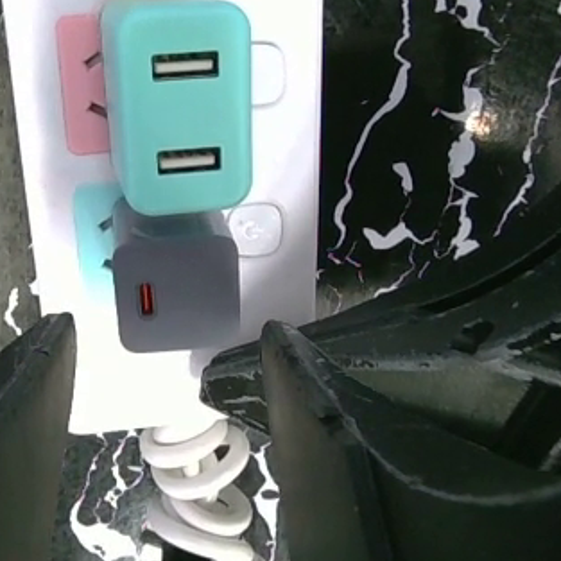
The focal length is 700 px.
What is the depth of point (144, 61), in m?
0.126
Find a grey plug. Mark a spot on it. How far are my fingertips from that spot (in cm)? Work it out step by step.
Where the fingertips would meet: pixel (169, 339), depth ≈ 14.9 cm
Grey plug: pixel (176, 298), depth ≈ 15.6 cm
Forward = object depth - fingertip depth = 15.6 - 14.9 = 0.7 cm
Right of the fingertips ≈ 0.1 cm
Down from the fingertips ≈ -0.8 cm
Straight-line distance = √(forward² + right² + down²) = √(0.7² + 0.1² + (-0.8)²) = 1.1 cm
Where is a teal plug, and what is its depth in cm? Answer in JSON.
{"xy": [176, 106], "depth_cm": 13.0}
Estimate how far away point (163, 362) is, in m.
0.200
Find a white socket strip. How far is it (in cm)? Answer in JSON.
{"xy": [293, 27], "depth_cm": 17.2}
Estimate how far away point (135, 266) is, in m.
0.153
